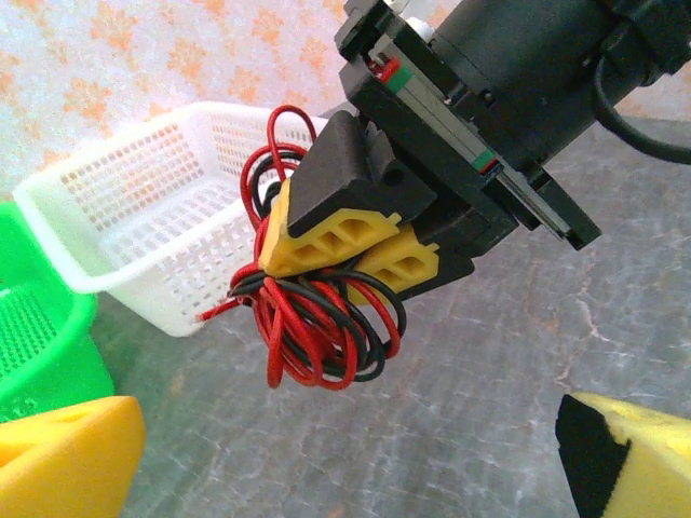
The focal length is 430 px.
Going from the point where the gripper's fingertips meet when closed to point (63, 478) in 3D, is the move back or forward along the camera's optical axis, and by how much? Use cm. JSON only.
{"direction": "back", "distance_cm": 2.2}

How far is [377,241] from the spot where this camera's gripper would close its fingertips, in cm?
6.4

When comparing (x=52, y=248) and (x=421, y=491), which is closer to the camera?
(x=421, y=491)

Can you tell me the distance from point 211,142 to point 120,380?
1.191 feet

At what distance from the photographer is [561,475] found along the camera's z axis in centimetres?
22.1

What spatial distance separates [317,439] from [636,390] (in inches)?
7.63

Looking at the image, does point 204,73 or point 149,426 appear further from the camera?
point 204,73

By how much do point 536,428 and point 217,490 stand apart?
0.195 m

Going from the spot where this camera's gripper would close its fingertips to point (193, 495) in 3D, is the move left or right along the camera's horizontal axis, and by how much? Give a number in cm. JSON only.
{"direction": "left", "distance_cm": 9.2}

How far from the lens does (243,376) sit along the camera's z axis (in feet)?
1.071

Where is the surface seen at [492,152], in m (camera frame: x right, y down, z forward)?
(0.043, -0.030, 0.120)

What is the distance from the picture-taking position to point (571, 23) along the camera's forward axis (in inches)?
4.18

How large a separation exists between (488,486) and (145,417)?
244 millimetres

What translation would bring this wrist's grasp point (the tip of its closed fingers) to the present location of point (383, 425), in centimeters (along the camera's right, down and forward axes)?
(2.6, 7.0, 17.5)

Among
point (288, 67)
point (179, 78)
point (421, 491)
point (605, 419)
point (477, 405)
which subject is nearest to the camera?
point (605, 419)

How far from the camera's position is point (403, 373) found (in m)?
0.295

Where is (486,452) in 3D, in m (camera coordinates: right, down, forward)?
(0.083, 0.110, 0.240)

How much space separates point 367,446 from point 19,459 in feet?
0.728

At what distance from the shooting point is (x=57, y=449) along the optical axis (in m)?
0.070

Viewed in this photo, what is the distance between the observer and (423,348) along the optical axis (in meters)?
0.308

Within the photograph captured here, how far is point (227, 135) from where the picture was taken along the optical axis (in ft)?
1.845

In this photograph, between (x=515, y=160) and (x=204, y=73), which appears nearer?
(x=515, y=160)

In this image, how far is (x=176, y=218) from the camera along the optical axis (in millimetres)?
551

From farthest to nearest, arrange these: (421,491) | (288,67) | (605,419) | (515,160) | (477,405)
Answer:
(288,67), (477,405), (421,491), (515,160), (605,419)

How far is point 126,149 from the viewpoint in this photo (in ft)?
1.830

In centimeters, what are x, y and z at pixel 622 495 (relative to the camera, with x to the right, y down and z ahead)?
(4.8, 4.0, 7.2)

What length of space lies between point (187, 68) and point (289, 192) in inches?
20.90
